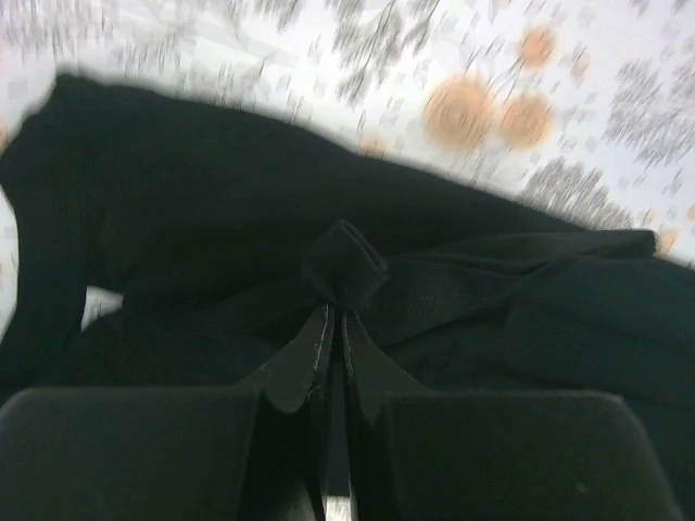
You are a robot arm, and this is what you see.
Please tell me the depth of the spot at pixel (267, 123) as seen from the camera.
The camera is 8 in from the spot at pixel (267, 123).

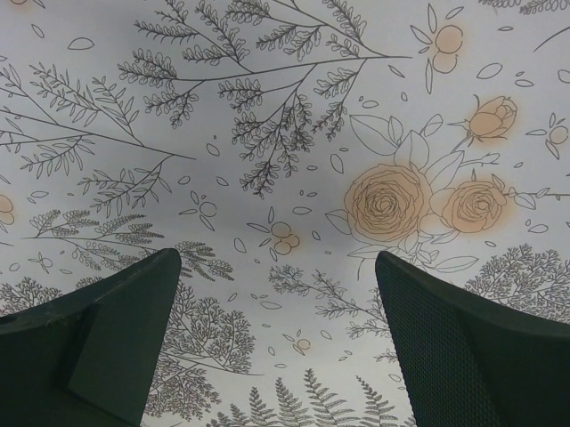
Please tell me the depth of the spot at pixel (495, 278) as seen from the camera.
The camera is 7 in from the spot at pixel (495, 278).

